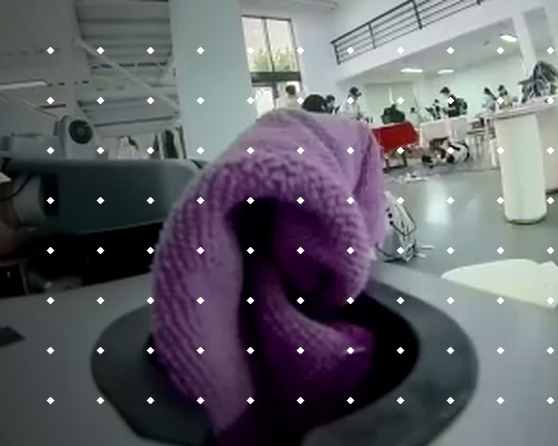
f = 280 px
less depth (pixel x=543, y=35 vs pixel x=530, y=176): pixel x=530, y=176
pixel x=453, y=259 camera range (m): 1.6
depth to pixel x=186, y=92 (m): 0.9
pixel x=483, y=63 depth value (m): 5.6
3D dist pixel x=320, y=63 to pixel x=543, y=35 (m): 5.9
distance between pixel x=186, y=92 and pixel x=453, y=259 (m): 1.6
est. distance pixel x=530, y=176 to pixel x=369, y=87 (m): 6.8
